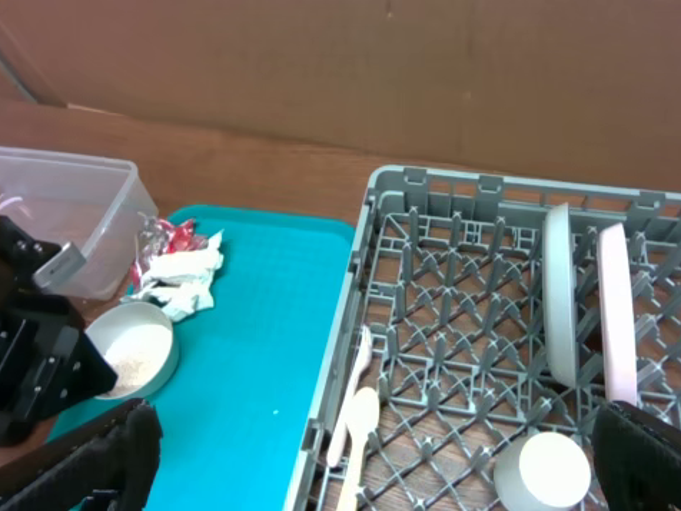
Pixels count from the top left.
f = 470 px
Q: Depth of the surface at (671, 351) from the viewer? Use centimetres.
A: 49.4 cm
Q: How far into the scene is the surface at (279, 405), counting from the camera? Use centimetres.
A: 54.6 cm
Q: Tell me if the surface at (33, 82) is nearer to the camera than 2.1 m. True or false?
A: true
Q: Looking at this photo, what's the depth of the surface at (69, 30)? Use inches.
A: 30.5 in
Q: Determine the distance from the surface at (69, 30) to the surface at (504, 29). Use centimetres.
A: 68.1 cm
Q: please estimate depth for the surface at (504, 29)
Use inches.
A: 20.5 in
